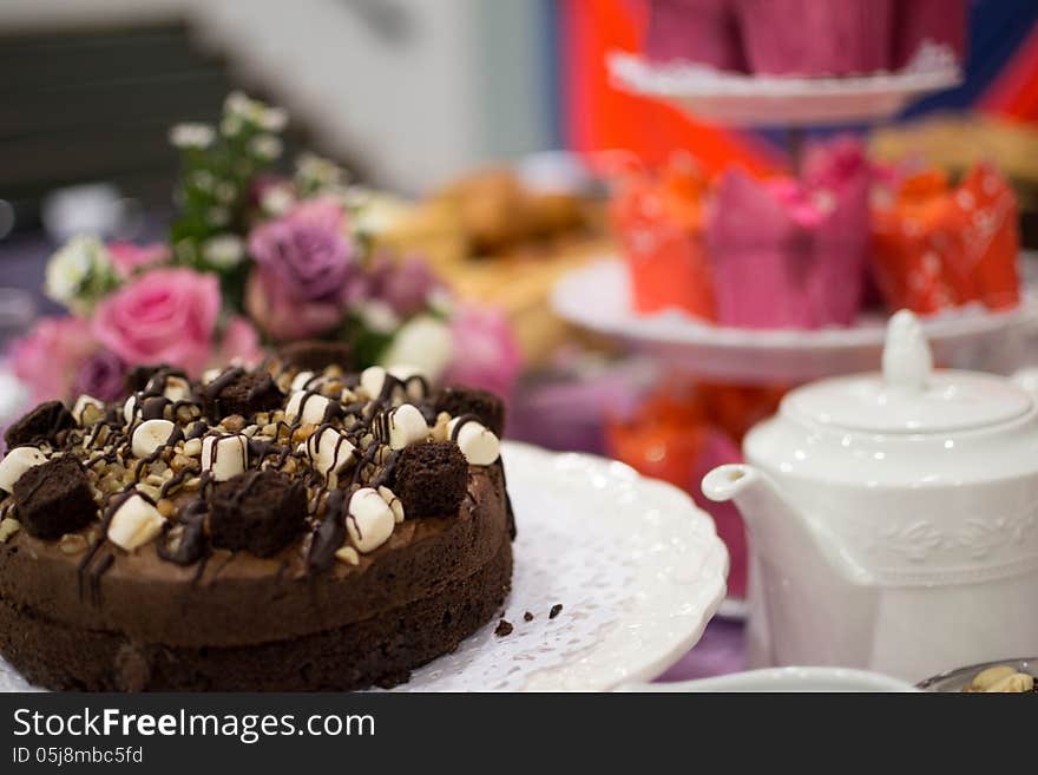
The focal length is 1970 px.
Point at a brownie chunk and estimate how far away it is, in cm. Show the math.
Location: (257, 512)
Opposite edges: (209, 524), (306, 500)
Size in the image = sqrt((306 - 209)^2 + (524 - 500)^2) = 100 px
Real size ≈ 3.8 cm
Distance from the camera = focal length * real size / size in the image = 1970 * 3.8 / 100 = 74.9 cm
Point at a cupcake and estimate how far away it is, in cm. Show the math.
Location: (792, 244)
Opposite edges: (737, 324), (858, 145)
Size in the image = sqrt((858 - 737)^2 + (324 - 145)^2) = 216 px
Real size ≈ 11.8 cm
Distance from the camera = focal length * real size / size in the image = 1970 * 11.8 / 216 = 107.6 cm
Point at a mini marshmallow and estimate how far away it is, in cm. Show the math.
Location: (368, 520)
Opposite edges: (367, 487), (369, 551)
Size in the image = sqrt((369 - 367)^2 + (551 - 487)^2) = 64 px
Real size ≈ 2.5 cm
Distance from the camera = focal length * real size / size in the image = 1970 * 2.5 / 64 = 77.0 cm
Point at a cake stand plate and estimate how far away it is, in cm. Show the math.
Location: (780, 91)
Opposite edges: (613, 80), (957, 84)
Size in the image = sqrt((957 - 613)^2 + (84 - 80)^2) = 344 px
Real size ≈ 19.0 cm
Distance from the camera = focal length * real size / size in the image = 1970 * 19.0 / 344 = 108.8 cm
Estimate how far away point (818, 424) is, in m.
0.856
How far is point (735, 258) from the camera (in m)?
1.082
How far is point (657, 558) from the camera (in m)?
0.858
